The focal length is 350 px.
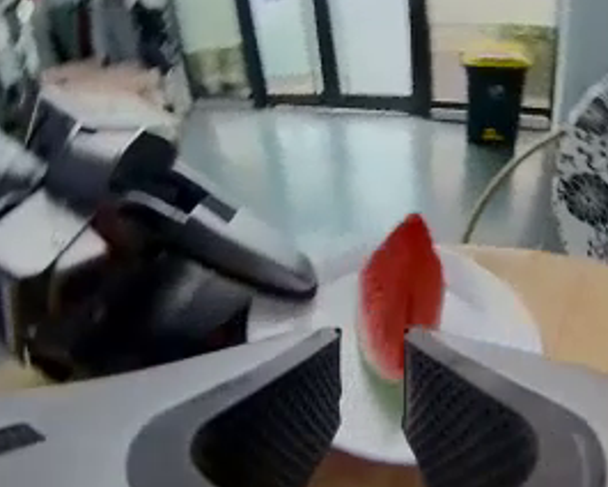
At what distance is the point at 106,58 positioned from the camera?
9.339ft

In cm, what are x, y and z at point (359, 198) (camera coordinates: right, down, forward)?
(29.0, -23.4, 182.5)

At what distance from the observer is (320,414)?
10.6 centimetres

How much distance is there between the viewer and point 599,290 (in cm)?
17.2

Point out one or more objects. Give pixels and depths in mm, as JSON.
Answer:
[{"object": "wedge", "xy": [400, 288], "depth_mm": 152}]

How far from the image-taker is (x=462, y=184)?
1.682 m

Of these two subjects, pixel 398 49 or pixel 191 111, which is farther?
pixel 191 111

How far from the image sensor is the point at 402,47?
7.079ft

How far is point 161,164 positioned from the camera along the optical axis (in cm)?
16.7

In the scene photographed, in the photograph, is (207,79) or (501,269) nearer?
(501,269)

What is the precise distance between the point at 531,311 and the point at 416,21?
2464 millimetres

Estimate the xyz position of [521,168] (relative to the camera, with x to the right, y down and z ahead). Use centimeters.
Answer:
(114.0, -35.8, 156.6)

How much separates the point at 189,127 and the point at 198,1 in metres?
1.246

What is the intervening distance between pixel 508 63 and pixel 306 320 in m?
1.969

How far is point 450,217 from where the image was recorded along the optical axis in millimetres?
1530

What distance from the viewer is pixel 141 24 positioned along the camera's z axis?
265.7 cm

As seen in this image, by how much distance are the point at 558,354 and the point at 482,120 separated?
2.017m
